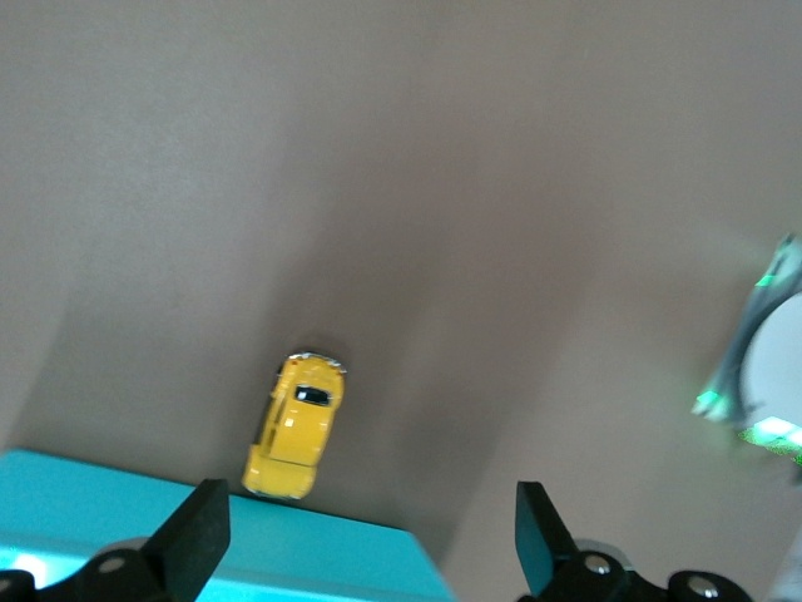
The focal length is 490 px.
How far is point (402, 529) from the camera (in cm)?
39.0
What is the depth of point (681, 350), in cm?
44.2
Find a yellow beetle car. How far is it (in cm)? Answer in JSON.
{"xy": [285, 454], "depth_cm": 31.5}
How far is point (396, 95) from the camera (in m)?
0.317
